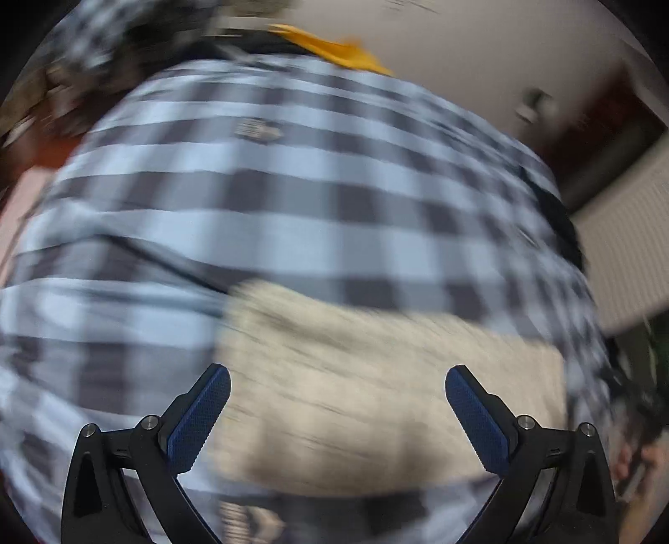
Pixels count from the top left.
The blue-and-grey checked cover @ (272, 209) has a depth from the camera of 297 millimeters.
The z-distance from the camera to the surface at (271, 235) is 282 millimeters.
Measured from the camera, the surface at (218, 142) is 318 millimeters away.
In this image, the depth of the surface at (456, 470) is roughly 228 millimeters.
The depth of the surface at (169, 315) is 209 millimeters.
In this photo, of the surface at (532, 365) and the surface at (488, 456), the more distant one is the surface at (532, 365).
